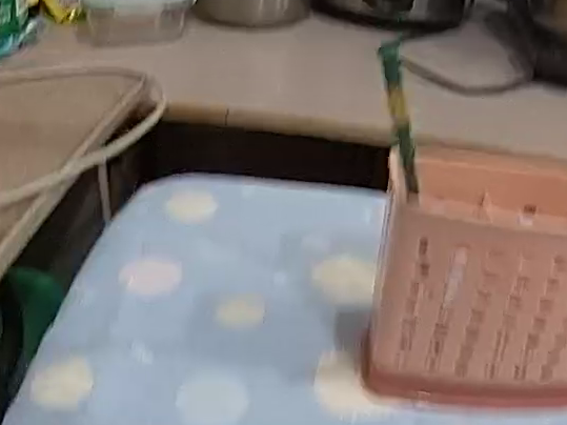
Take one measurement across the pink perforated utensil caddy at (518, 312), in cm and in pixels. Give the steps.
Real size ≈ 16.0 cm
Opposite edges: (506, 406), (540, 160)
Apparent size = √((540 - 506)² + (406 - 160)²) = 248 px
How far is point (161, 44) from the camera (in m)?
0.74
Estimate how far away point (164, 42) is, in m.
0.75
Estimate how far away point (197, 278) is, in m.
0.48
